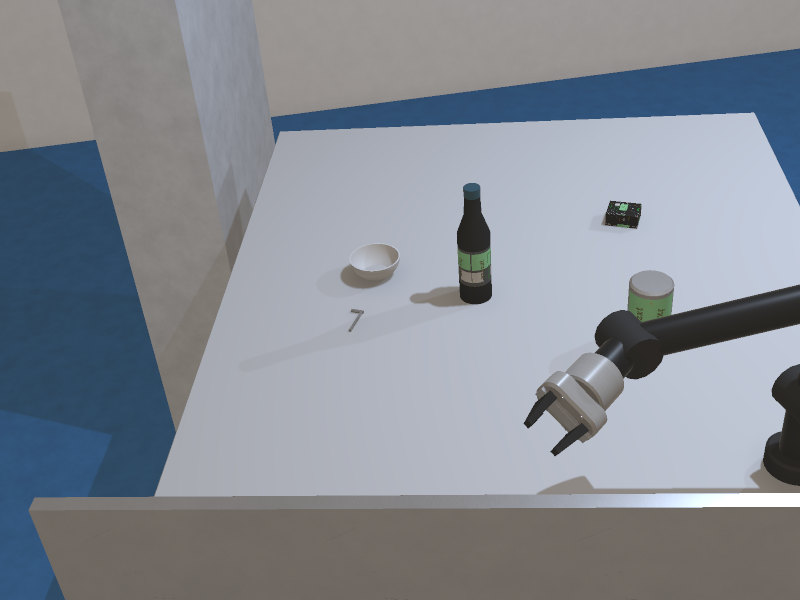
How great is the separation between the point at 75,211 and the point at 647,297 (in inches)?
117.40

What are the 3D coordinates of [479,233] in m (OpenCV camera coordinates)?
(0.140, -0.117, 1.824)

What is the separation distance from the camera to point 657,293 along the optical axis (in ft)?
5.607

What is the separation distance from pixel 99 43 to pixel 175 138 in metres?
0.263

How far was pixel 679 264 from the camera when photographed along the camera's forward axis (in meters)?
1.961

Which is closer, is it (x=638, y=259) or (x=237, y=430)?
(x=237, y=430)

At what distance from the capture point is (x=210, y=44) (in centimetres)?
243.8

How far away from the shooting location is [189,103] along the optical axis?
7.576 ft

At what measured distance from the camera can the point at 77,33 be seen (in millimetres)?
2228

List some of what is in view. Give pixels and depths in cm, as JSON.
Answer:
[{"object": "bowl", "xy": [375, 260], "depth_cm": 203.3}, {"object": "box", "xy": [623, 214], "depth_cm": 206.5}]

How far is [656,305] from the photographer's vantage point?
1720 mm

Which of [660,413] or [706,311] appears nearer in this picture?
[706,311]

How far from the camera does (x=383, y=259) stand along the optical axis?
6.661 ft

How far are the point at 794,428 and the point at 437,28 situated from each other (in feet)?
11.280

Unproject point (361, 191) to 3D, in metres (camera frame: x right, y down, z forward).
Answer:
(-0.085, -0.240, 2.280)

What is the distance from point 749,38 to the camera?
15.797 feet

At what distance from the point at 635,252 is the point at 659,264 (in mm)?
59
